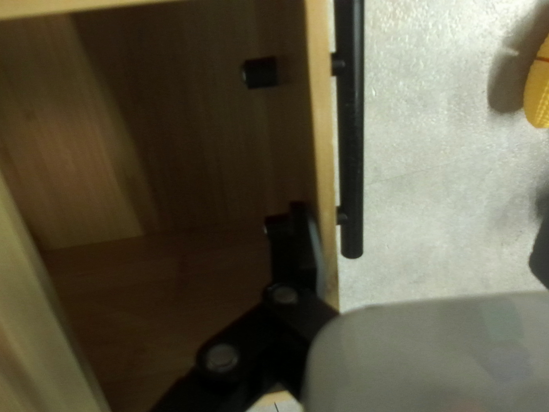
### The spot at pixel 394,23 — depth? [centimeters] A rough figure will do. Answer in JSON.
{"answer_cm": 24}

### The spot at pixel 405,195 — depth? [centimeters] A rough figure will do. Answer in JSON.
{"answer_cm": 30}

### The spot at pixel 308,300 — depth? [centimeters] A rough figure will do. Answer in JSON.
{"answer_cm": 10}

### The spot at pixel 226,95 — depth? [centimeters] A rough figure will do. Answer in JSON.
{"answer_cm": 24}

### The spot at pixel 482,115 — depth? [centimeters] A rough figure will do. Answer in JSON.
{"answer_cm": 28}

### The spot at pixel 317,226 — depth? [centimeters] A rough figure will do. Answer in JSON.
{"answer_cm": 13}

